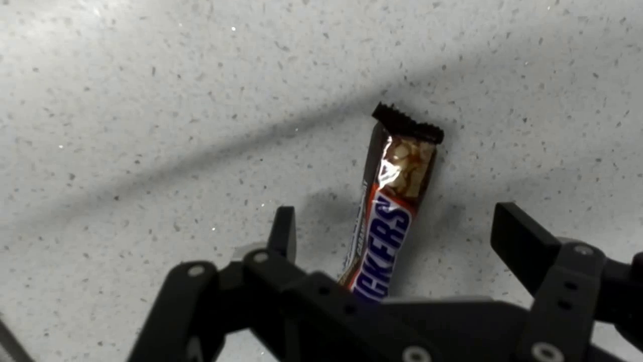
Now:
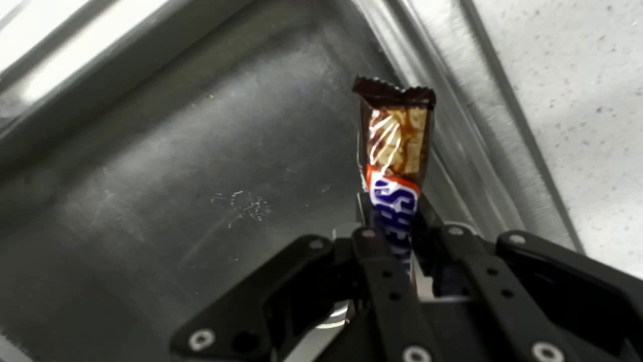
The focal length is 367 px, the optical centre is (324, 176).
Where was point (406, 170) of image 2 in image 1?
moved
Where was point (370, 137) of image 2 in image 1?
moved
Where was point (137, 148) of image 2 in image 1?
out of view
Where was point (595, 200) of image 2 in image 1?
out of view
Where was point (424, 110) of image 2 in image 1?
moved
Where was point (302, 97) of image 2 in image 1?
out of view
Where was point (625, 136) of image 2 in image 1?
out of view
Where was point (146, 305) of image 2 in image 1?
out of view
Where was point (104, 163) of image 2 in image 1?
out of view
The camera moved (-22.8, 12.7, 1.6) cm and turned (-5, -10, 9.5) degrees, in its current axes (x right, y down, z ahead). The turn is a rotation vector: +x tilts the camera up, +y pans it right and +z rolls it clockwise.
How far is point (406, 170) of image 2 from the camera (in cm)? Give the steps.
Same point in image 1: it moved, so can't triangulate
Estimated depth ≈ 14.4 cm
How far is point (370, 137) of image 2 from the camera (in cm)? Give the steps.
Same point in image 1: it moved, so can't triangulate
Estimated depth ≈ 14.4 cm
